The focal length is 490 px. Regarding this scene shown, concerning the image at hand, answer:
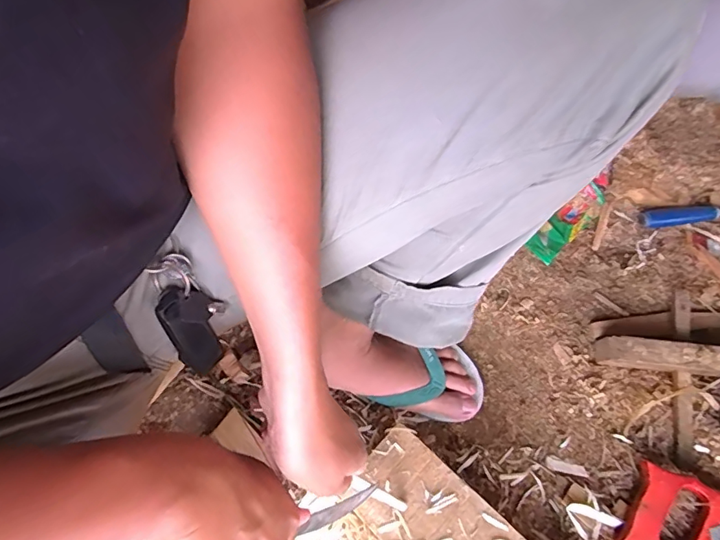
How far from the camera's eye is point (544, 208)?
0.331 meters

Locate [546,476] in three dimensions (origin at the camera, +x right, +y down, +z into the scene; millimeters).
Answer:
(204, 225, 527)

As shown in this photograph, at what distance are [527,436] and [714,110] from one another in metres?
0.603

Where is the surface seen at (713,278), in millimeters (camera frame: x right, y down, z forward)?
(444, 10, 602)

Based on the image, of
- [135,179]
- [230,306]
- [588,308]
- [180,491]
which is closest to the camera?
[135,179]

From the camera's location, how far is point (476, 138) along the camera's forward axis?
0.945 feet

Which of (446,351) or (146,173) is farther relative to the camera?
(446,351)

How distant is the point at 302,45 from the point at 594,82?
0.540ft

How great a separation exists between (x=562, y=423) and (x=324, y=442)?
343 mm

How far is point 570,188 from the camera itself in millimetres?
318

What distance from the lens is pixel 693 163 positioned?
695 mm

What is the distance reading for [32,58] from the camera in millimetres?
146

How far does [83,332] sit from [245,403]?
0.947 ft

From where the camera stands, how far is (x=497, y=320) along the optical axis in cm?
61.7

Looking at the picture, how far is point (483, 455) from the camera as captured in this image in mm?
549

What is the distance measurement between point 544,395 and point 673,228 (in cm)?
29.9

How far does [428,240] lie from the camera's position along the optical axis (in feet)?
1.259

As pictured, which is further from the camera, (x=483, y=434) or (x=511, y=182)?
(x=483, y=434)

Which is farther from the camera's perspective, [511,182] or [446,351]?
[446,351]

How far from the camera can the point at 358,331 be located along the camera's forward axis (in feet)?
1.648

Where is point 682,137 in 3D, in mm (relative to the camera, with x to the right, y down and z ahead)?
(495, -203, 736)

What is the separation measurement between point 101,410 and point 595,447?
493 millimetres

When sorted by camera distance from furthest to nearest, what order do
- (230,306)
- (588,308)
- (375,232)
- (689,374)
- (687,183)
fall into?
(687,183) → (588,308) → (689,374) → (230,306) → (375,232)
